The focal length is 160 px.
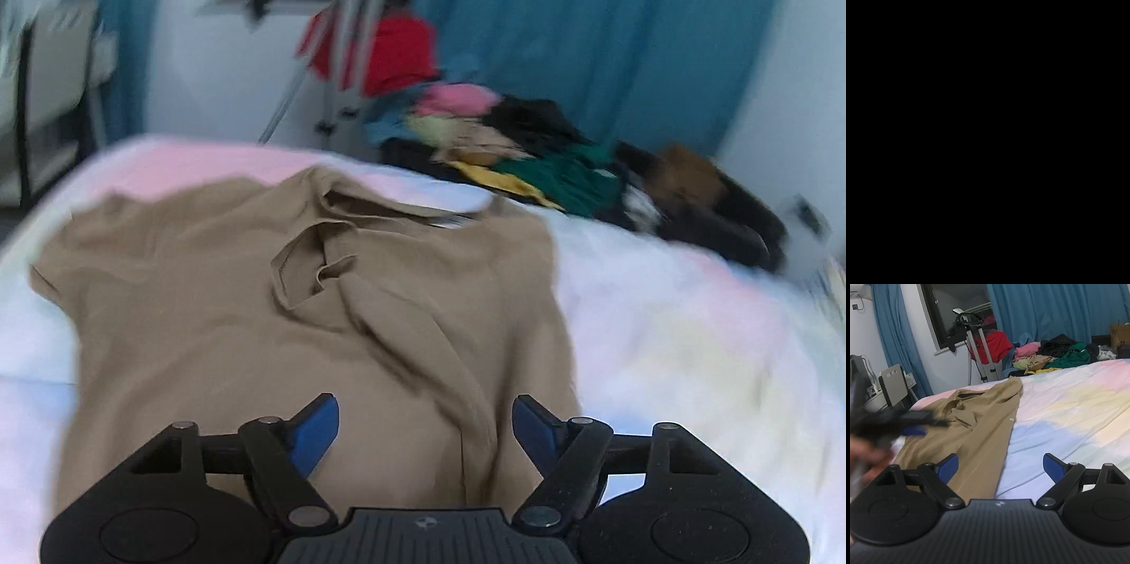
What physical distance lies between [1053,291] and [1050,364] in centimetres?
87.7

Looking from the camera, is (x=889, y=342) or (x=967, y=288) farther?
(x=889, y=342)

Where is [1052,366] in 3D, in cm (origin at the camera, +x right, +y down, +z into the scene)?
(48.1, -44.2, 111.8)

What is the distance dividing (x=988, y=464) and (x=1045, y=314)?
163.3 centimetres

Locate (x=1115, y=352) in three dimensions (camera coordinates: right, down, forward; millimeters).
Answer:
(1183, -670, 1057)

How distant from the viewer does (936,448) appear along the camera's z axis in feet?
1.316

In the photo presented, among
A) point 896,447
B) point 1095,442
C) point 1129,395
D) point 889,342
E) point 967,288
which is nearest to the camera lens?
point 1095,442

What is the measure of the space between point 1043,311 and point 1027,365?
701 mm

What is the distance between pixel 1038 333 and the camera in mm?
1401

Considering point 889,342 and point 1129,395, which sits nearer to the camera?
point 1129,395

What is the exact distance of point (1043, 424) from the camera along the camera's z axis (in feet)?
1.220

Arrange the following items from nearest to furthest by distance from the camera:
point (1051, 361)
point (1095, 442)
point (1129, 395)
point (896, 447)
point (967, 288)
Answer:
point (1095, 442), point (1129, 395), point (896, 447), point (1051, 361), point (967, 288)

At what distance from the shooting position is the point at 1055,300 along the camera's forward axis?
1.153m

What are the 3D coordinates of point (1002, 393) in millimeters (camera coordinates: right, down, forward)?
(43, -101, 531)

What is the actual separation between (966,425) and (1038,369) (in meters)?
0.965

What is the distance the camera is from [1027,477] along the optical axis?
10.32 inches

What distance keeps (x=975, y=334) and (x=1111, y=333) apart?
4.583 ft

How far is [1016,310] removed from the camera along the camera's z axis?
1.268 metres

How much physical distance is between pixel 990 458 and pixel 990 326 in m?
1.598

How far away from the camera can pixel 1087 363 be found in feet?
3.162

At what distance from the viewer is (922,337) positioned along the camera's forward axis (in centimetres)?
165.2

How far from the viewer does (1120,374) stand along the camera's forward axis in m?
0.425

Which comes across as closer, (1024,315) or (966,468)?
(966,468)
